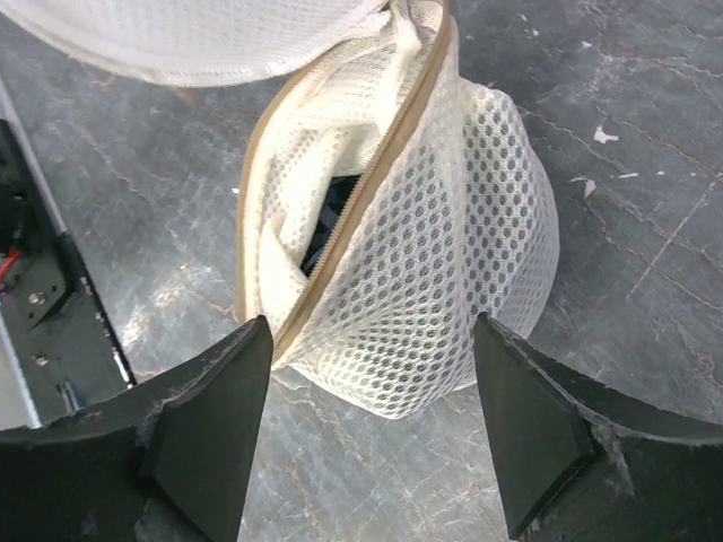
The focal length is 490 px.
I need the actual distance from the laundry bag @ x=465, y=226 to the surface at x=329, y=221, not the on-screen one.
10.2 centimeters.
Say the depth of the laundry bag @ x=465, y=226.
17.3 centimeters.
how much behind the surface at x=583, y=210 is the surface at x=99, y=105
17.6 centimeters.
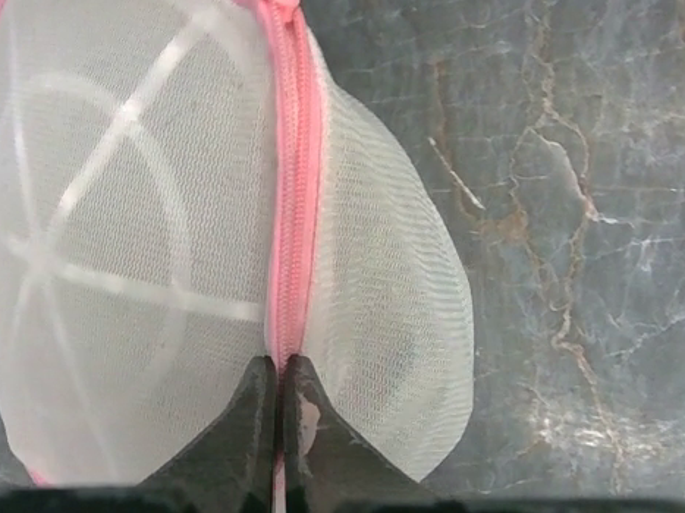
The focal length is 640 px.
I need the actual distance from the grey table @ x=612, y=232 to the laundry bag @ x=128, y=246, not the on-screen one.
17.2 centimeters.
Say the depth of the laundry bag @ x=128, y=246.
15.0 centimeters.
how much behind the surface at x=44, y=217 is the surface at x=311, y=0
9.5 centimeters.
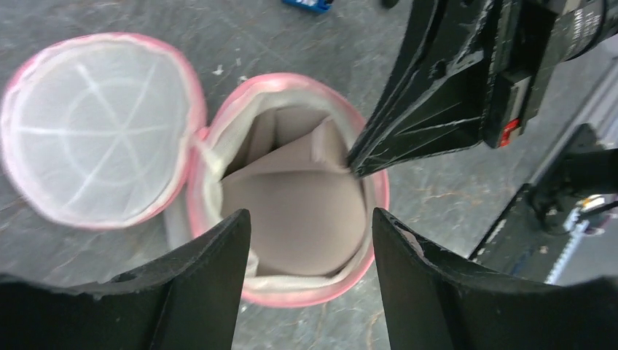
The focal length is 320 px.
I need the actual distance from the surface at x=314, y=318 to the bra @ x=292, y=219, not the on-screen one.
14.3 centimeters.
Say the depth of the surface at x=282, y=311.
30.4 centimeters.
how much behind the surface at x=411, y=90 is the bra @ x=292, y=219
6.1 centimeters.
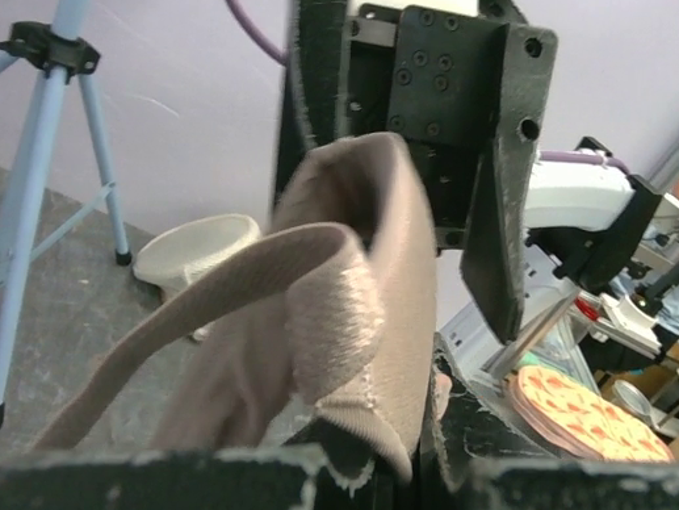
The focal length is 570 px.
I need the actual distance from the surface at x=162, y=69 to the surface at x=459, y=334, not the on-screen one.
51.4 centimeters.
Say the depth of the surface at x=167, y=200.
86.5 centimeters.
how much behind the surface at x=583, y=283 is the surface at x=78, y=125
28.4 centimeters.
